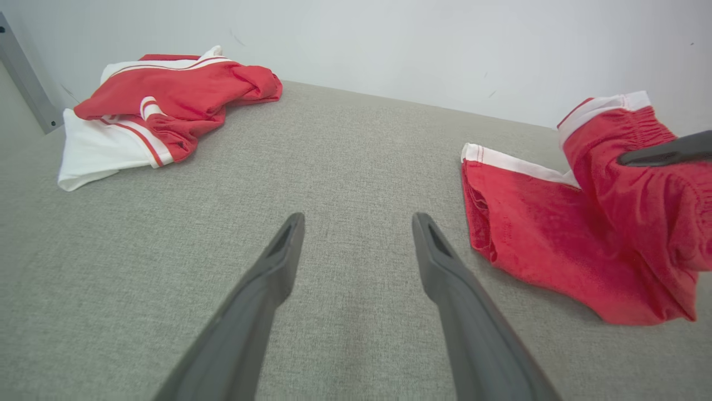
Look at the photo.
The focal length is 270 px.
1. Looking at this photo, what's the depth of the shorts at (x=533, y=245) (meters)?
0.210 m
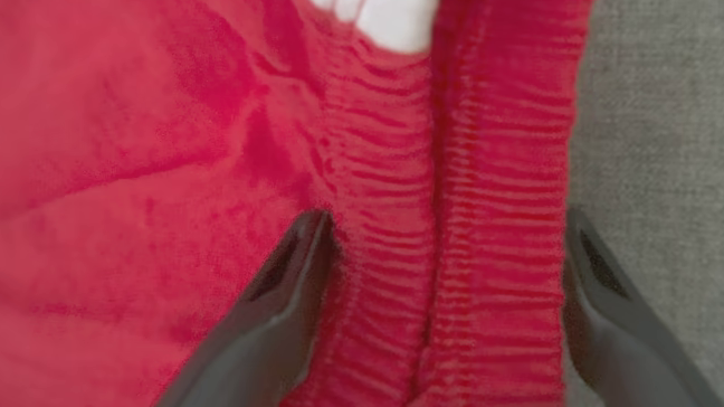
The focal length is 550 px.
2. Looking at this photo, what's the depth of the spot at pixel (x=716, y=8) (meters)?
0.078 m
